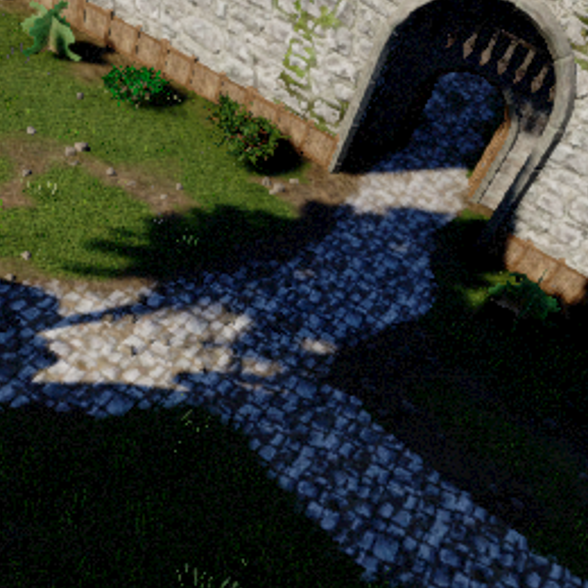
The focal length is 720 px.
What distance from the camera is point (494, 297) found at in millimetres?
19606

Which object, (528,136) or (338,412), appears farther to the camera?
(528,136)

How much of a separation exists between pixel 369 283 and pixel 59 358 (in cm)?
804

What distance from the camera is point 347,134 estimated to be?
20834mm

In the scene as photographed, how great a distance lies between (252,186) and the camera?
20060 mm

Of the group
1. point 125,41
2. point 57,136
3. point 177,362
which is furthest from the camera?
point 125,41

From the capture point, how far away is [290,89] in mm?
21135

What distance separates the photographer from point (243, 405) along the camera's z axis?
14.6 meters

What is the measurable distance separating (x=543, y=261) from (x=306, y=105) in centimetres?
813

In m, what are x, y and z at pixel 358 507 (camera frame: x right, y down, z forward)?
(1.20, 3.96, 13.17)

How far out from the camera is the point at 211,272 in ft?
56.3

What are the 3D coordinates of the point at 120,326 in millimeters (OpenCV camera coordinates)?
(-3598, 713, 15172)

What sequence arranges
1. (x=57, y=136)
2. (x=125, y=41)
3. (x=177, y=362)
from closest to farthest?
(x=177, y=362)
(x=57, y=136)
(x=125, y=41)

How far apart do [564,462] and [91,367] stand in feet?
33.1

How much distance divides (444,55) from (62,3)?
11.1 metres

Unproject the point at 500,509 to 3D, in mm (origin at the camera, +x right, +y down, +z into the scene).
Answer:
(3967, 4153, 13628)

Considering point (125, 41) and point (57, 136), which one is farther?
point (125, 41)

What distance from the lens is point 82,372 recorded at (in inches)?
554

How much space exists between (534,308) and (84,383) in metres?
11.8

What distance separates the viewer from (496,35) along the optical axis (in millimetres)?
18458

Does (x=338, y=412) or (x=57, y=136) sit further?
(x=57, y=136)

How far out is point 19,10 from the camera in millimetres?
22586

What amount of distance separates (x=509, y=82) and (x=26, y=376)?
15.3m
